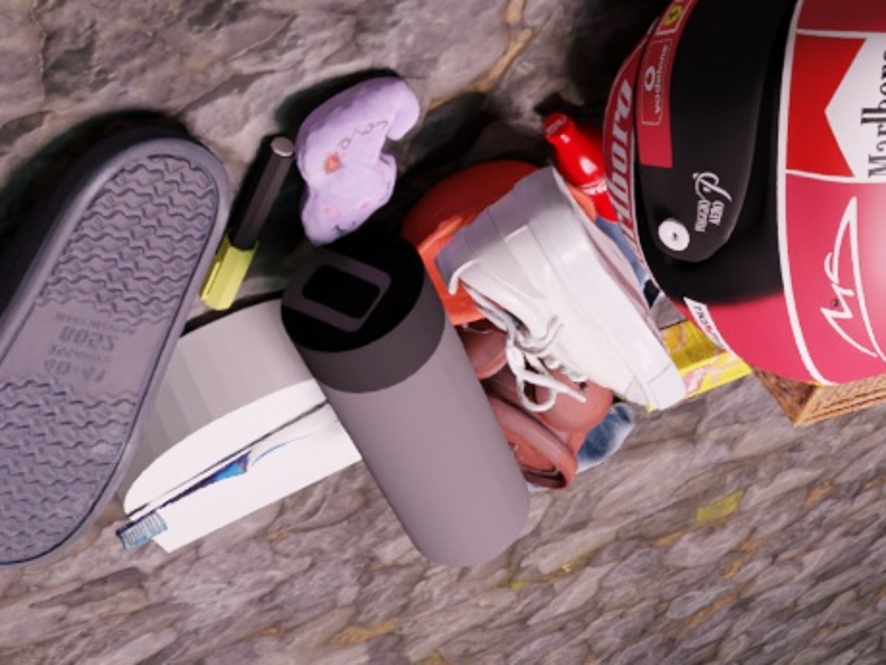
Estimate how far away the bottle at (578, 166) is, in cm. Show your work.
Edges: (563, 113), (604, 220)
Real span across the line of sight ≈ 6.8 cm
Span in pixels = √((604 − 563)² + (220 − 113)²) = 115 px
Focal length ≈ 1770 px
Depth = focal length × real span / span in pixels = 1770 × 6.8 / 115 = 104.7 cm
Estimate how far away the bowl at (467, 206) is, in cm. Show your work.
Edges: (551, 167), (452, 323)
Real span across the line of sight ≈ 10.9 cm
Span in pixels = √((551 − 452)² + (323 − 167)²) = 185 px
Depth = focal length × real span / span in pixels = 1770 × 10.9 / 185 = 104.3 cm
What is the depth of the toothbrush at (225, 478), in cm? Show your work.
Edges: (121, 546), (340, 426)
Real span across the line of sight ≈ 15.2 cm
Span in pixels = √((340 − 121)² + (546 − 426)²) = 250 px
Depth = focal length × real span / span in pixels = 1770 × 15.2 / 250 = 107.6 cm
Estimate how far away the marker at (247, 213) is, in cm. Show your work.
Edges: (285, 136), (211, 312)
Real span across the line of sight ≈ 10.2 cm
Span in pixels = √((285 − 211)² + (312 − 136)²) = 191 px
Depth = focal length × real span / span in pixels = 1770 × 10.2 / 191 = 94.5 cm
